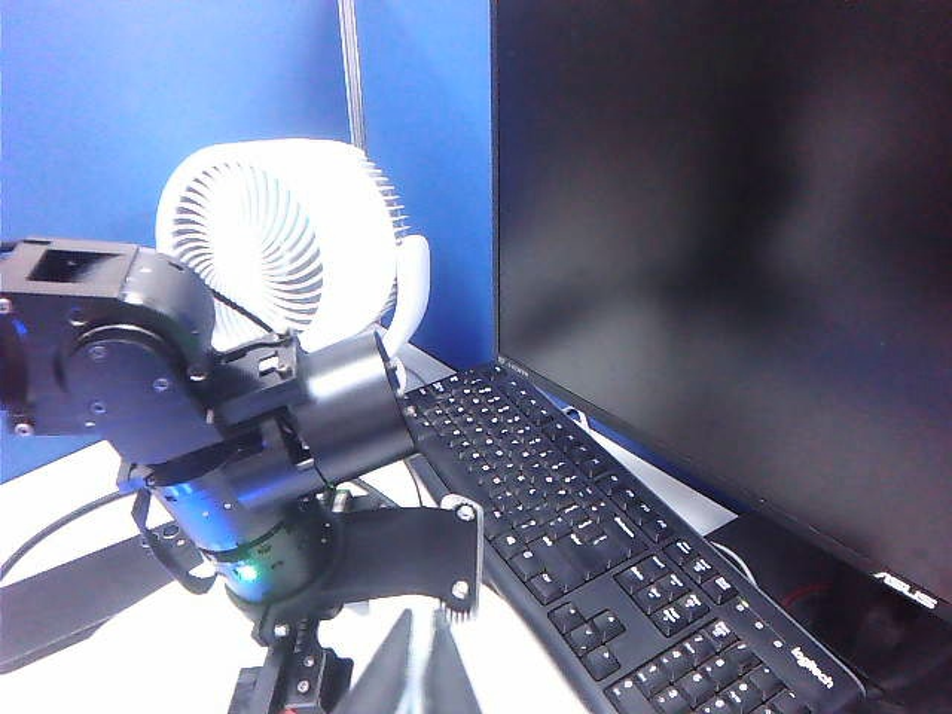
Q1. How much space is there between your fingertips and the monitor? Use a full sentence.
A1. From the fingertips, the distance to the monitor comes to 11.9 inches.

